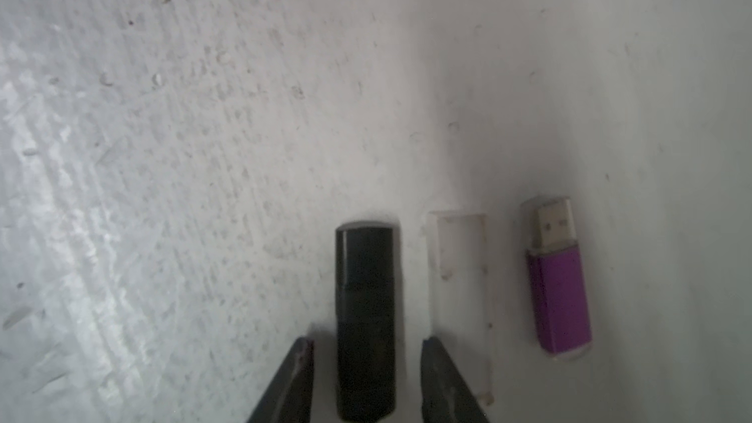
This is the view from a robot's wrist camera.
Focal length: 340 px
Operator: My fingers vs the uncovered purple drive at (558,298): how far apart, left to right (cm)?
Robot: right: 6.2 centimetres
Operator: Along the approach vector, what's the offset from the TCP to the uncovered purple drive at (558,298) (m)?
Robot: 0.018 metres
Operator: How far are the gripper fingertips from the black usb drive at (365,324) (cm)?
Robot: 0.9 centimetres
